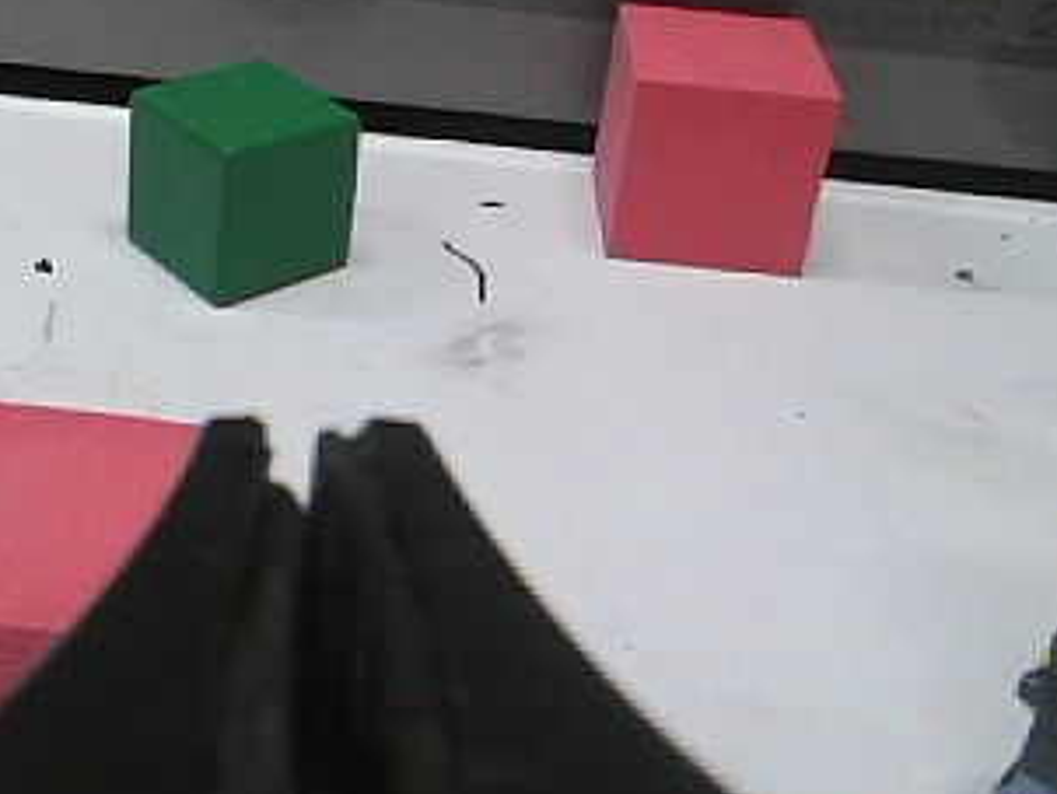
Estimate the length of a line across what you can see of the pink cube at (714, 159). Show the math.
Actual size ≈ 7.8 cm
Edges: (704, 263), (730, 16)
Apparent size = √((730 - 704)² + (263 - 16)²) = 248 px
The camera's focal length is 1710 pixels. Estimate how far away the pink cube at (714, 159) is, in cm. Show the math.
Distance = focal length · actual size / apparent size = 1710 · 7.8 / 248 = 53.8 cm
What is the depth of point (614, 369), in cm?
46.8
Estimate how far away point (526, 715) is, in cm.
8.1
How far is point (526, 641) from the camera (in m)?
0.09
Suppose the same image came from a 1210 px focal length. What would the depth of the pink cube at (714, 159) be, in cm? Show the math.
Distance = focal length · actual size / apparent size = 1210 · 7.8 / 248 = 38.1 cm
